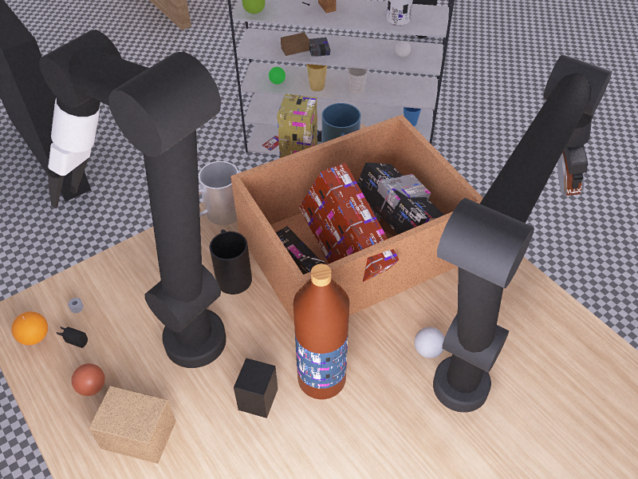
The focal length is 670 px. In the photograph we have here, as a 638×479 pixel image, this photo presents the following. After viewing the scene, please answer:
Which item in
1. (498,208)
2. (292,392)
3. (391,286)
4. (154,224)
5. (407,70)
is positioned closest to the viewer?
(498,208)

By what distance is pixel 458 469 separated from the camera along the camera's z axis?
1.110 meters

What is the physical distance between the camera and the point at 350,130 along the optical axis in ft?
5.018

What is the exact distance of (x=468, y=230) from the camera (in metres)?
0.721

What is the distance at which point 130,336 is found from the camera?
128.2 centimetres

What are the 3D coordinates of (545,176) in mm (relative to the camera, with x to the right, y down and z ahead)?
(286, -79, 846)

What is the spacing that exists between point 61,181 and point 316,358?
0.550 m

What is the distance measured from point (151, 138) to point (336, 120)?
0.894m

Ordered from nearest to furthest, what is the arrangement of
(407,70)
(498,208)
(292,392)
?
(498,208) < (292,392) < (407,70)

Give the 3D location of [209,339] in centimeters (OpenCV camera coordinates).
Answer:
(-20.2, 18.4, 123.5)

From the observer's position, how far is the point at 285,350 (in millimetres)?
1259

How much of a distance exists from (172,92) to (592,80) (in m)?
0.669

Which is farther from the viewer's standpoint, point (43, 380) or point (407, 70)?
point (407, 70)

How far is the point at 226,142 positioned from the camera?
9.517ft

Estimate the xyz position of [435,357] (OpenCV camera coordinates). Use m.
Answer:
(0.212, 0.215, 1.226)

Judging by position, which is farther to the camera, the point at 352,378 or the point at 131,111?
the point at 352,378

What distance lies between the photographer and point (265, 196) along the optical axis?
1393mm

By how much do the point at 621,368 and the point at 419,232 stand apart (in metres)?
0.447

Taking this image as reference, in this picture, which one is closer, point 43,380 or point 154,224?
point 154,224

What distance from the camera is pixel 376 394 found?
3.933ft

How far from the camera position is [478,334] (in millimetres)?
963

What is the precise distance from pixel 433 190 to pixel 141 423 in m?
0.741

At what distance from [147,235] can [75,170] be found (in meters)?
0.250
